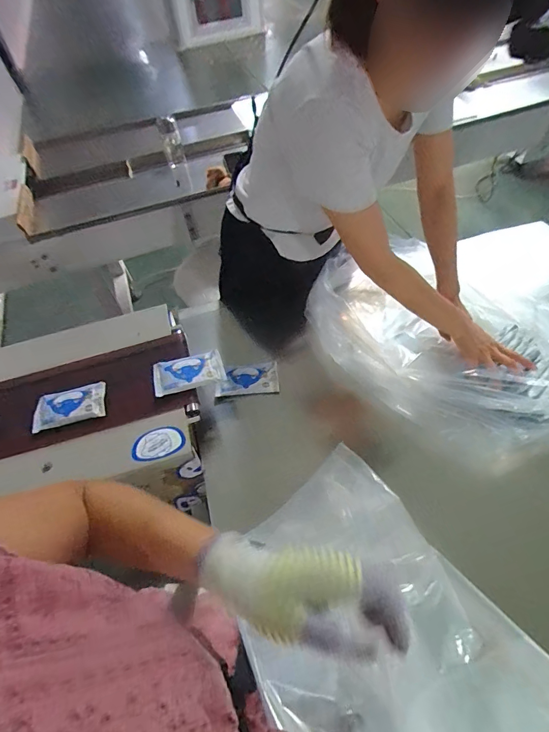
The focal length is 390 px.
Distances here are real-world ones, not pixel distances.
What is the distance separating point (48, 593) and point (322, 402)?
1062 millimetres

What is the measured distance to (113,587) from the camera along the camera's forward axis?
29.9 cm

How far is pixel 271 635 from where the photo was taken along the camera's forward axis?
0.908 feet

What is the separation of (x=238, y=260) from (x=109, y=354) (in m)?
0.36

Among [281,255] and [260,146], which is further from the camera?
[281,255]

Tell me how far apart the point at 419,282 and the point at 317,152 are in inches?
11.34

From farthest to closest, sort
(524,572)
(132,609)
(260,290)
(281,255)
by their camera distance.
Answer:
(524,572)
(260,290)
(281,255)
(132,609)

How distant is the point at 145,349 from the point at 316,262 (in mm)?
446

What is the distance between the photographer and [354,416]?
4.211 ft

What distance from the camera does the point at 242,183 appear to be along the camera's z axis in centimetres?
86.1

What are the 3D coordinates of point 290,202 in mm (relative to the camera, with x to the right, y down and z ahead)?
(31, -314, 759)

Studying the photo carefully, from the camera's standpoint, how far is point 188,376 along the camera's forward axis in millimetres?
798

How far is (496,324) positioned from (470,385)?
22.8 centimetres

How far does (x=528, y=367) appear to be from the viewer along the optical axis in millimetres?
773

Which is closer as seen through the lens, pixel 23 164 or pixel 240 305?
pixel 240 305

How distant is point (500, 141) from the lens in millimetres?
1600

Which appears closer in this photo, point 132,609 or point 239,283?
point 132,609

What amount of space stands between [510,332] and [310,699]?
0.76 m

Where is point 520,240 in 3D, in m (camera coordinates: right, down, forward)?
(0.749, -0.381, 1.200)

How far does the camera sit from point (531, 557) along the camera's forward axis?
1485mm

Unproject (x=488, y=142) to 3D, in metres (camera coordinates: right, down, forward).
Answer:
(0.852, -0.891, 1.574)

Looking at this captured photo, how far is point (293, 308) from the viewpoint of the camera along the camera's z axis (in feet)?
3.38

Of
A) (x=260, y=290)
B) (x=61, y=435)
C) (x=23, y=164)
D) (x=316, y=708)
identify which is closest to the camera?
(x=316, y=708)
